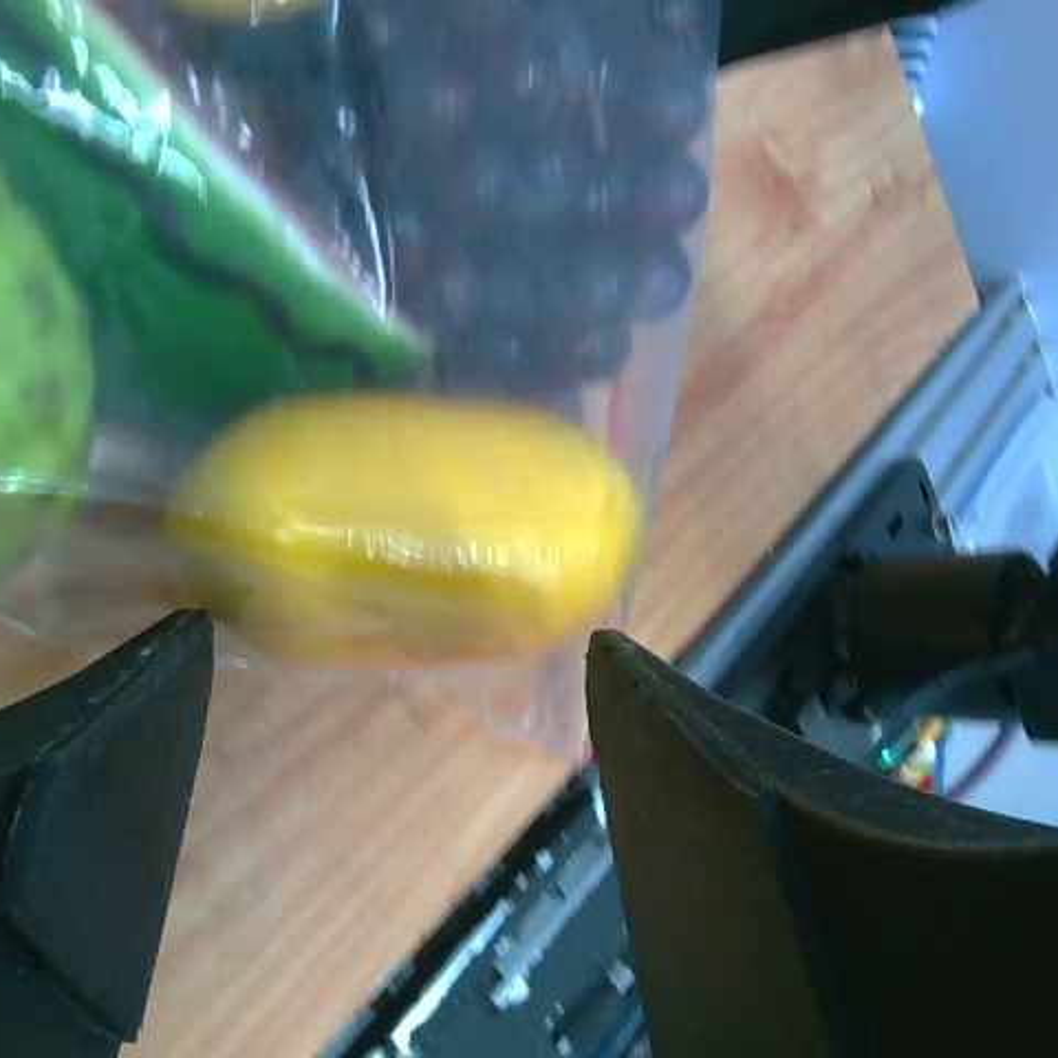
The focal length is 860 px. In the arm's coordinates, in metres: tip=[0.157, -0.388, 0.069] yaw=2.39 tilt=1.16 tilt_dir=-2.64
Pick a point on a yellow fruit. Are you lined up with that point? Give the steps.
Yellow fruit: pixel (375, 530)
Where the gripper would land, going straight down: (397, 643)
Offset right in the picture ~ -0.016 m
Offset up in the picture ~ 0.015 m
Picture right, in the arm's axes = (cos(yaw), sin(yaw)) = (cos(2.39), sin(2.39)) = (-0.731, 0.683)
Picture up, in the arm's axes = (-sin(yaw), cos(yaw)) = (-0.683, -0.731)
Move = offset right * picture right + offset up * picture up = -0.016 * (-0.731, 0.683) + 0.015 * (-0.683, -0.731) = (0.001, -0.022) m
New position = tip + move = (0.157, -0.388) + (0.001, -0.022) = (0.158, -0.410) m
Length of the move = sqrt(0.001**2 + (-0.022)**2) = 0.022 m
Lined up (within 0.02 m)? 0.022 >= 0.02, so no
